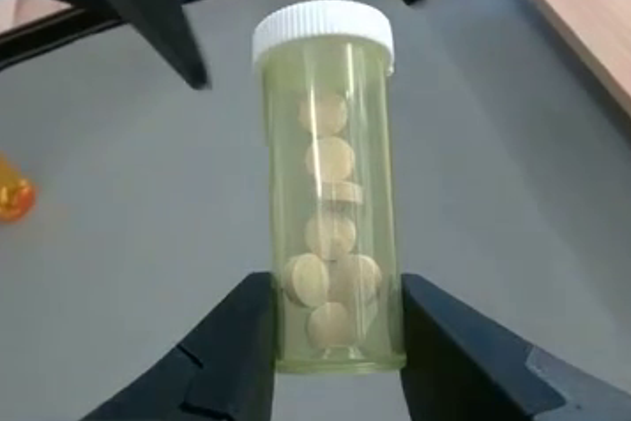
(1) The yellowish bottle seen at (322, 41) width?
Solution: 2.1 cm
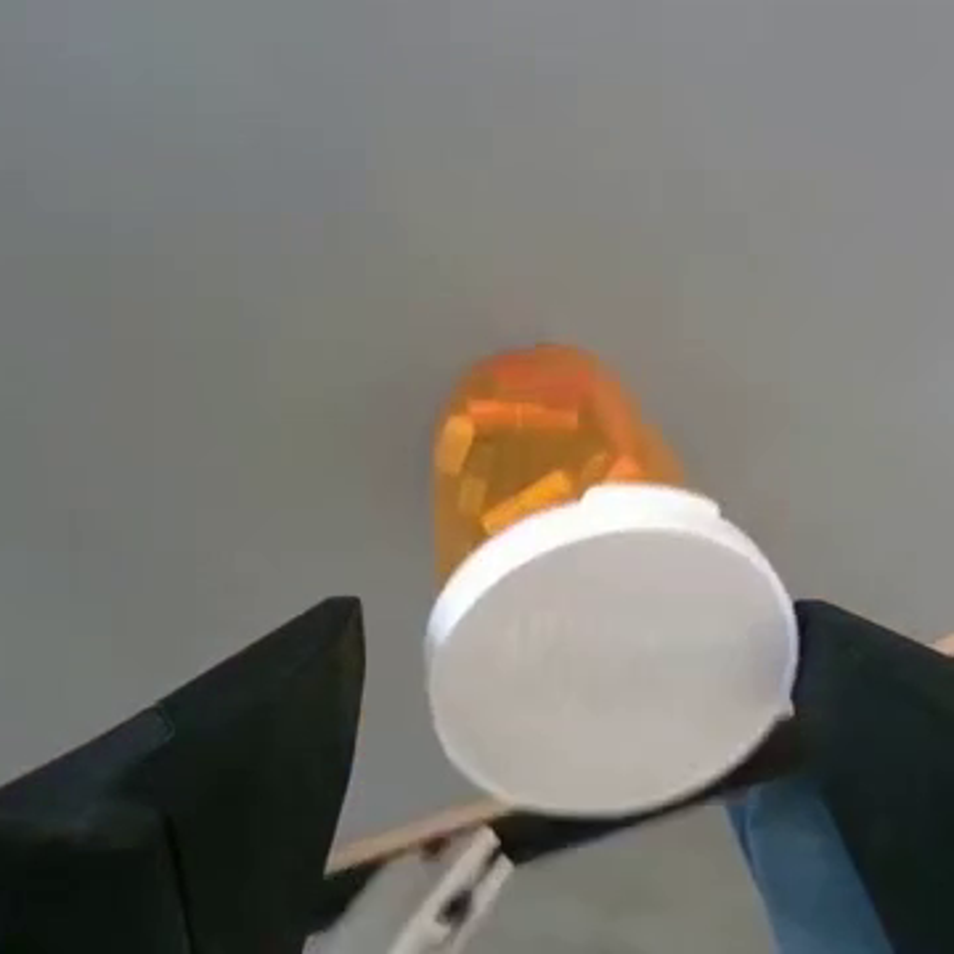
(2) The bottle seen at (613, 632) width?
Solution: 3.9 cm
